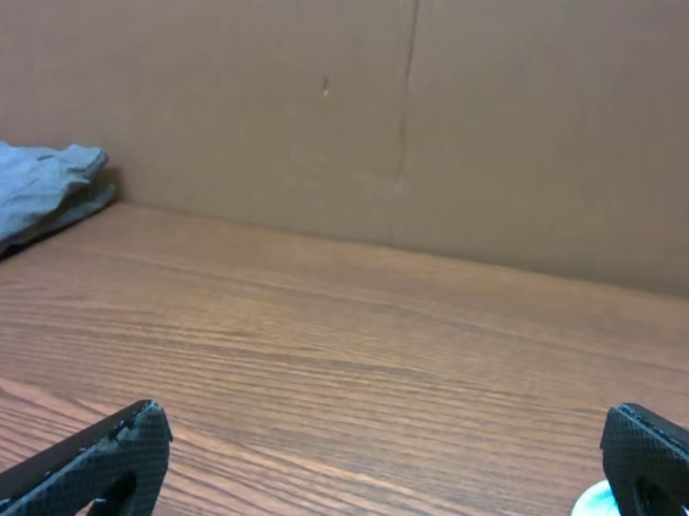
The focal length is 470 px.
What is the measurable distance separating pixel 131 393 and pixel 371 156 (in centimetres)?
38.6

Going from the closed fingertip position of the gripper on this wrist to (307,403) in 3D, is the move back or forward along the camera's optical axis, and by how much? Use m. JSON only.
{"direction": "forward", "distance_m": 0.275}

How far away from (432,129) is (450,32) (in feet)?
0.362

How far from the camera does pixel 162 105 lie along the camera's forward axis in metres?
0.663

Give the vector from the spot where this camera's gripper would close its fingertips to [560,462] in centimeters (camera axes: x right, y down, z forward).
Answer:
(14.6, 11.2, 22.5)

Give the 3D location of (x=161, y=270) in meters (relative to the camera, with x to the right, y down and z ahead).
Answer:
(-0.211, 0.014, 0.562)

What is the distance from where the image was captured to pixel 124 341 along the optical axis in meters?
0.434

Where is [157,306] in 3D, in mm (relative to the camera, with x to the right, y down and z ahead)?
(-188, 49, 489)

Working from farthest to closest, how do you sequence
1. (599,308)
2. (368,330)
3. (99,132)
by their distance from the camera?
(99,132)
(599,308)
(368,330)

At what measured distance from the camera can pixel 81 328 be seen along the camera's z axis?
448 mm

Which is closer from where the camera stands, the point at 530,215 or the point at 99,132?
the point at 530,215

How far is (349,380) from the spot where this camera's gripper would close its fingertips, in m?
0.309

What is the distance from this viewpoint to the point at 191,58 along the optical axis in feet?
2.030

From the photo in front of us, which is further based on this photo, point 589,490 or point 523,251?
point 523,251

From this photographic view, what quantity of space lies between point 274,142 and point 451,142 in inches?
9.30

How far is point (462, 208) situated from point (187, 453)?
427 millimetres

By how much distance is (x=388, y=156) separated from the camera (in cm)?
59.7

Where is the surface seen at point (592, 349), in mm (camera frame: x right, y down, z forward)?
(247, 91, 442)

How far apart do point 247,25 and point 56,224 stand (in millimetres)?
357

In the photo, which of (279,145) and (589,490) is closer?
(589,490)

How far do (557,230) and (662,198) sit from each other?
0.403ft

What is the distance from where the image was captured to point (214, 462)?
317 mm

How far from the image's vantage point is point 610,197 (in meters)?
0.534

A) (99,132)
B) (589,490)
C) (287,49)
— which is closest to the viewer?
(589,490)

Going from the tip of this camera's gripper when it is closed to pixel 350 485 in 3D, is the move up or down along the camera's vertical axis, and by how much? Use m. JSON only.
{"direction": "down", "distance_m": 0.113}

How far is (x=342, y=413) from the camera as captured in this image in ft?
1.183

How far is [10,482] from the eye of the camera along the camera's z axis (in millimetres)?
65
